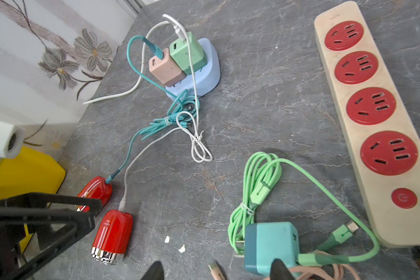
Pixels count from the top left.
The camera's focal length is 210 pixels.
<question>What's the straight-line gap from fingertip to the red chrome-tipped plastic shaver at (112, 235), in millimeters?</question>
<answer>Approx. 260 mm</answer>
